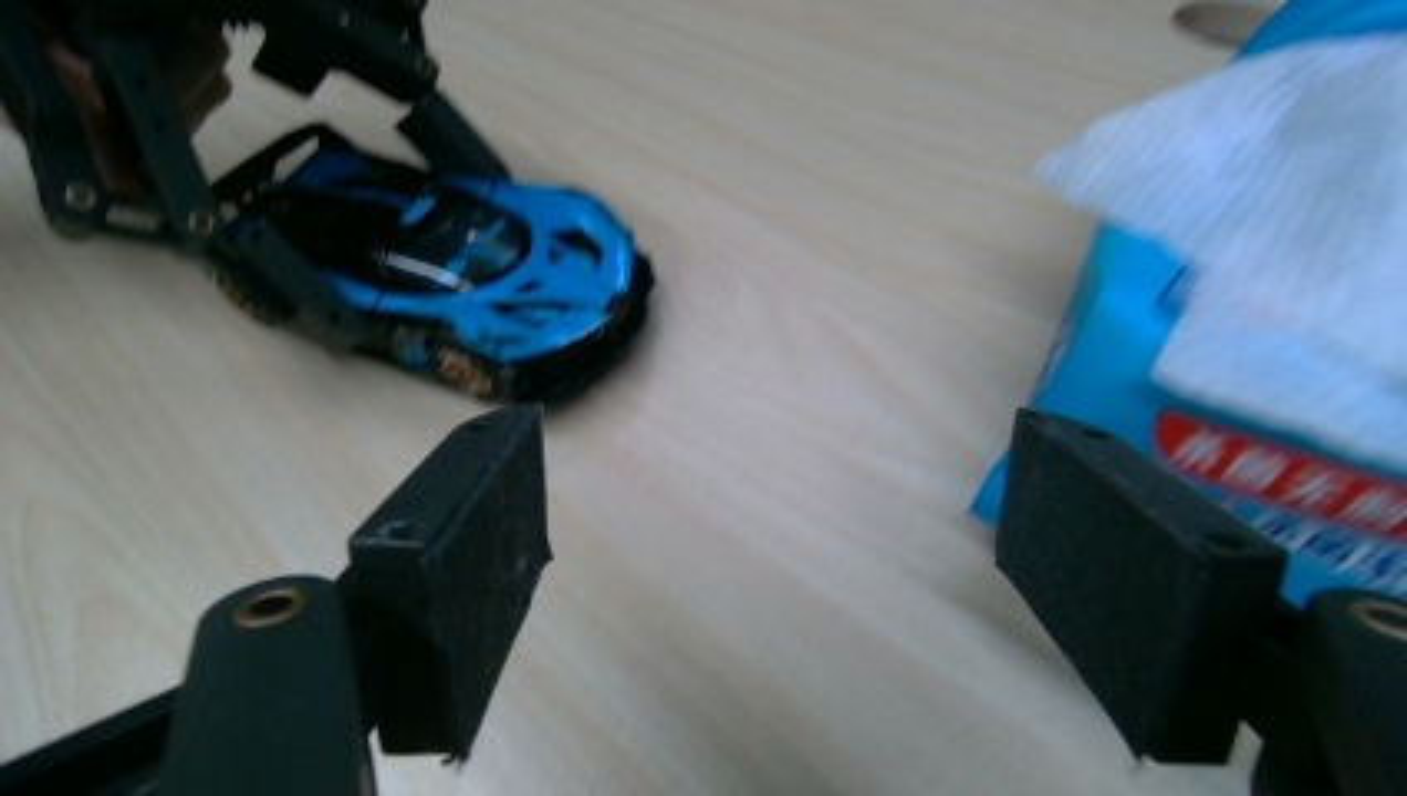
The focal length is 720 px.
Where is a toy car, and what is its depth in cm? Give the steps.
Location: (489, 270)
Edges: (229, 217), (640, 322)
Apparent span = √((640 − 229)² + (322 − 217)²) = 424 px
Actual span ≈ 10.8 cm
Distance = focal length × actual span / apparent span = 720 × 10.8 / 424 = 18.3 cm
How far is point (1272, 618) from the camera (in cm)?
6.5
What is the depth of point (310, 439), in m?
0.201
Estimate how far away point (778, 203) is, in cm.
25.3
